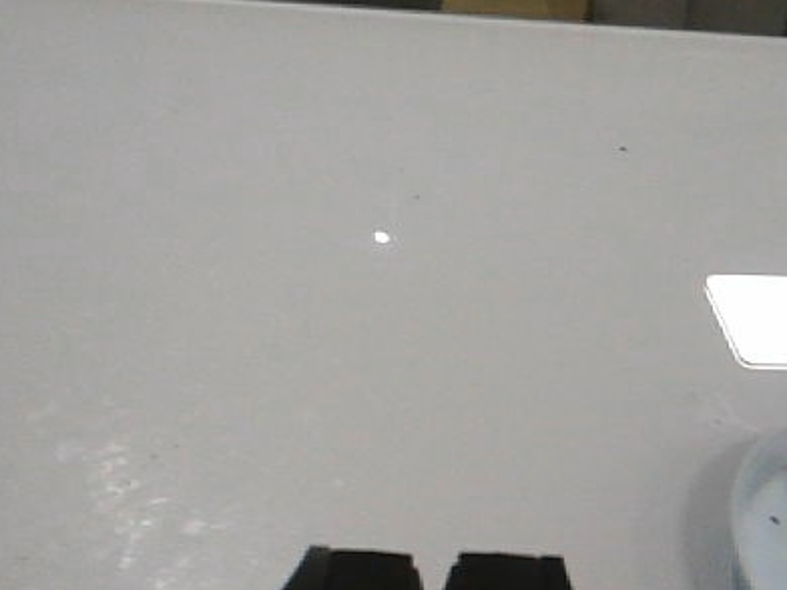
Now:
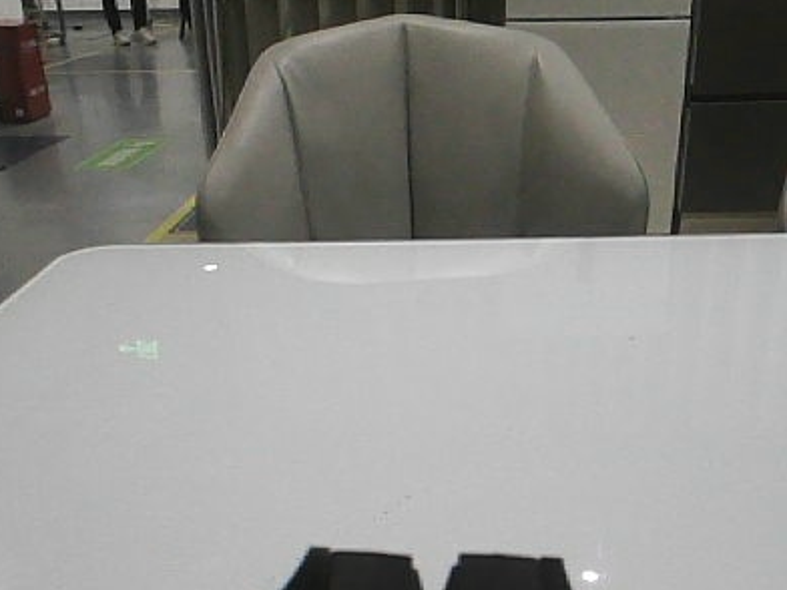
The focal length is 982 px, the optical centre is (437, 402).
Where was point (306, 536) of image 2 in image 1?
[37, 517]
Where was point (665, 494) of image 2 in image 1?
[436, 452]
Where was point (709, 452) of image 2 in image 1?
[487, 387]
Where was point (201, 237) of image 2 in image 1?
out of view
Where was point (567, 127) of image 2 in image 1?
out of view
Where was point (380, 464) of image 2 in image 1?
[128, 399]
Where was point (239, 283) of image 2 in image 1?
out of view
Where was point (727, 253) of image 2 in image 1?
[538, 59]
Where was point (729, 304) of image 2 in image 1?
[532, 146]
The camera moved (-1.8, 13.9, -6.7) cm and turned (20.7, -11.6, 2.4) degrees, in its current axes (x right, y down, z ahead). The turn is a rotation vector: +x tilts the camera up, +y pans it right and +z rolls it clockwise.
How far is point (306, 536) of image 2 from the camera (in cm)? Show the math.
In image 1: (37, 517)
Lens distortion: small
With the camera's turn undone = (37, 517) rotated by (-20.7, 11.6, -2.4) degrees = (237, 905)
Shift in y = 905 - 536 = 369 px
Pixels from centre = 905 - 402 = 503 px
Depth = (focal length * move down - pixels from centre * move ahead) / shift = (982 * 13.9 - 503 * (-6.7)) / 369 = (13649.8 - (-3370.1)) / 369 = 17019.9 / 369 = 46.1 cm
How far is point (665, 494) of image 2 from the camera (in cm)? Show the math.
In image 1: (436, 452)
Lens distortion: small
With the camera's turn undone = (436, 452) rotated by (-20.7, 11.6, -2.4) degrees = (659, 834)
Shift in y = 834 - 494 = 340 px
Pixels from centre = 834 - 402 = 432 px
Depth = (focal length * move down - pixels from centre * move ahead) / shift = (982 * 13.9 - 432 * (-6.7)) / 340 = (13649.8 - (-2894.4)) / 340 = 16544.2 / 340 = 48.7 cm
